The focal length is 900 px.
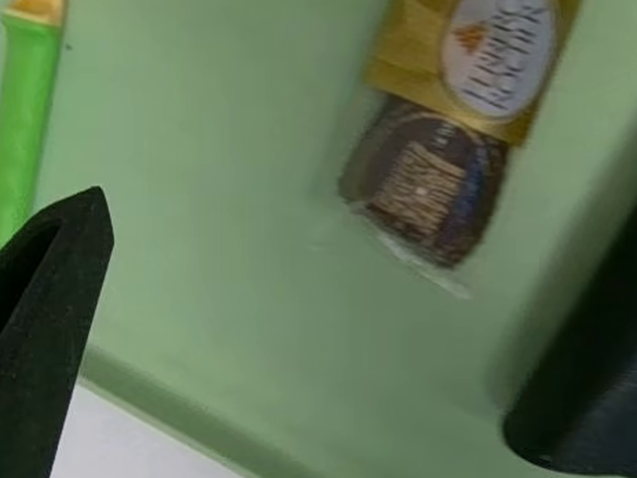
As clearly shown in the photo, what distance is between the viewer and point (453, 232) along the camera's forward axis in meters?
0.235

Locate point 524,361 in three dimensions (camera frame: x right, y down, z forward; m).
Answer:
(0.062, 0.037, 0.264)

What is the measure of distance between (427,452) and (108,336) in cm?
10.5

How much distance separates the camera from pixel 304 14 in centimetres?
26.0

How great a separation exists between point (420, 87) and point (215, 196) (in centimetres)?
7.4

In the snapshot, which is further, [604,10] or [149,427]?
[149,427]

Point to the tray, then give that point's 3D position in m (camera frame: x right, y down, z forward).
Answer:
(255,332), at (-0.019, 0.029, 0.275)

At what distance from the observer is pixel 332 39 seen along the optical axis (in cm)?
26.0

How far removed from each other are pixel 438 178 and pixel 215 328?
0.089 meters

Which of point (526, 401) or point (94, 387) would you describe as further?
point (94, 387)

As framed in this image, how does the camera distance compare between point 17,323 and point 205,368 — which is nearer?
point 17,323

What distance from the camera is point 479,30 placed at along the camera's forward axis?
0.224 meters

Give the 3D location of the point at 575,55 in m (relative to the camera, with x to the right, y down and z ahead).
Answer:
(0.073, -0.052, 0.250)

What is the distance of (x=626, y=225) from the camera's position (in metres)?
0.241

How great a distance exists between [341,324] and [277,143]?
5.7cm

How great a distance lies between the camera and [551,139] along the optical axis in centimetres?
25.4

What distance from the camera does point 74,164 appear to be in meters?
0.276

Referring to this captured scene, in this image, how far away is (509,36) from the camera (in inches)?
8.72

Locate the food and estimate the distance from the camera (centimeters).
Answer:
[476, 42], 22.5 centimeters
